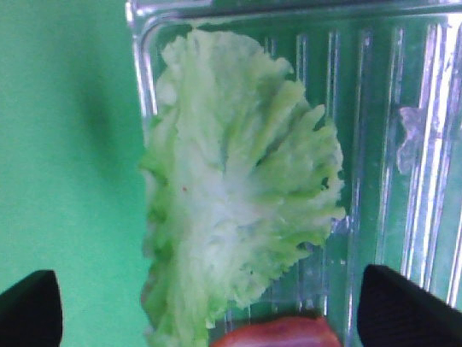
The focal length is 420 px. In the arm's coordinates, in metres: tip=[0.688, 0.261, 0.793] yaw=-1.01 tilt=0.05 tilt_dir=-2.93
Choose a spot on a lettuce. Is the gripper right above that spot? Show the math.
Lettuce: pixel (240, 164)
Going straight down, the gripper lands at: (209, 227)
Offset right in the image ~ 0.012 m
Offset up in the image ~ 0.021 m
Image right, in the arm's axes = (cos(yaw), sin(yaw)) = (cos(-1.01), sin(-1.01)) = (0.532, -0.847)
Image up, in the arm's axes = (-sin(yaw), cos(yaw)) = (0.847, 0.532)
Move = offset right * image right + offset up * image up = 0.012 * (0.532, -0.847) + 0.021 * (0.847, 0.532) = (0.024, 0.001) m
New position = tip + move = (0.688, 0.261) + (0.024, 0.001) = (0.712, 0.262) m
Length of the move = sqrt(0.024**2 + 0.001**2) = 0.024 m
Lined up (within 0.02 m)? 0.024 >= 0.02, so no
